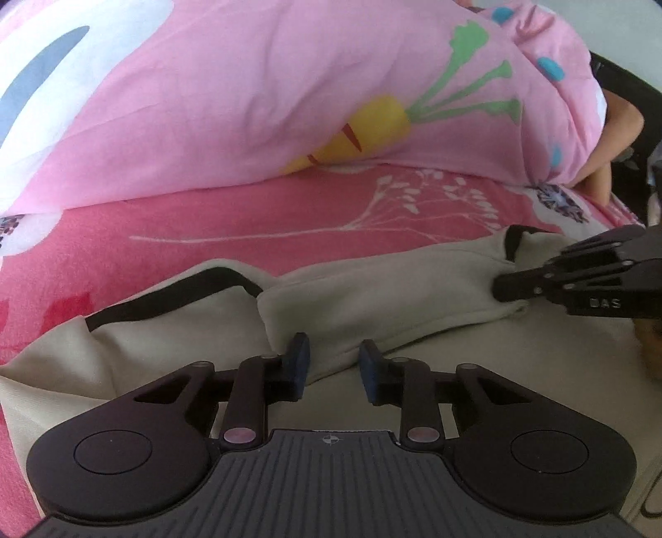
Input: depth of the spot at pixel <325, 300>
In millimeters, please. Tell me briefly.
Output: 150 millimetres.
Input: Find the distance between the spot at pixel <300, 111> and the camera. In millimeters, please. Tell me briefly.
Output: Somewhere near 228 millimetres.
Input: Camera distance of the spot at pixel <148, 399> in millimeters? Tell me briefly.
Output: That's 71 millimetres.
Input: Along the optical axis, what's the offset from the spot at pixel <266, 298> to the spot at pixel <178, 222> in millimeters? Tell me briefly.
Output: Looks like 78 millimetres.
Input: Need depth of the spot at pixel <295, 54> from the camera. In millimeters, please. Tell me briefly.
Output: It's roughly 201 millimetres from the lens.
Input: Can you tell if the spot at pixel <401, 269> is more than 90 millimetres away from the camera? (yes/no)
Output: Yes
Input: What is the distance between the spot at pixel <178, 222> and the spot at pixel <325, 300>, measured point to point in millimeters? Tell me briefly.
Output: Looks like 149 millimetres.
